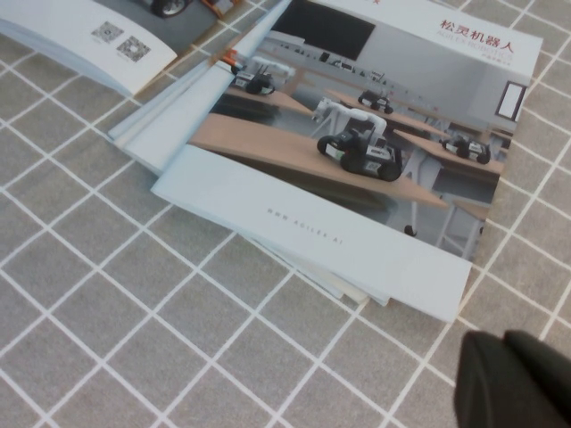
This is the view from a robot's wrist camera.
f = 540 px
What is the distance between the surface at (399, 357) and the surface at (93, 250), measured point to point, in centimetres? 20 centimetres
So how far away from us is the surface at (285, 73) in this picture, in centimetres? 42 centimetres
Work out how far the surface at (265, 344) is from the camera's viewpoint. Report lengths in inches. 13 inches
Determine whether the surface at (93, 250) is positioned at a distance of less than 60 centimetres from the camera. yes
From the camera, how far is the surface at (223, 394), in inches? 12 inches
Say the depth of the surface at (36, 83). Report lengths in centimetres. 42 centimetres
